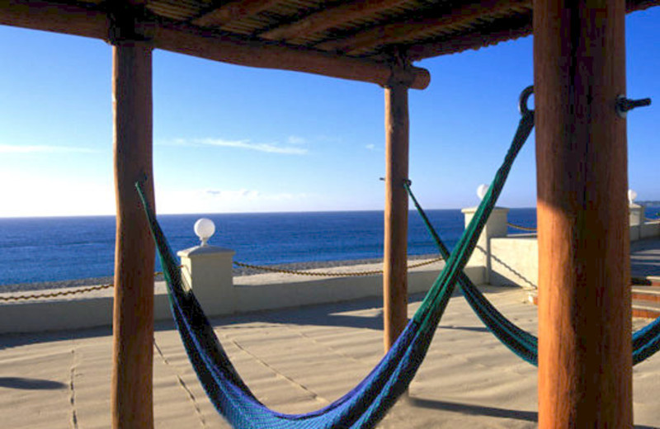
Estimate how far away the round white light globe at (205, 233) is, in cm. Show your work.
Edge pixels: (204, 217), (204, 246)
True size ≈ 35.2 cm
Size in pixels = 246 - 217 = 29 px
Focal length ≈ 500 px
Distance from the camera = focal length × true size / size in pixels = 500 × 35.2 / 29 = 606.9 cm
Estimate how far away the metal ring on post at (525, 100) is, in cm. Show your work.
Edge pixels: (529, 85), (521, 115)
True size ≈ 12.5 cm
Size in pixels = √((529 - 521)² + (115 - 85)²) = 31 px
Distance from the camera = focal length × true size / size in pixels = 500 × 12.5 / 31 = 201.6 cm
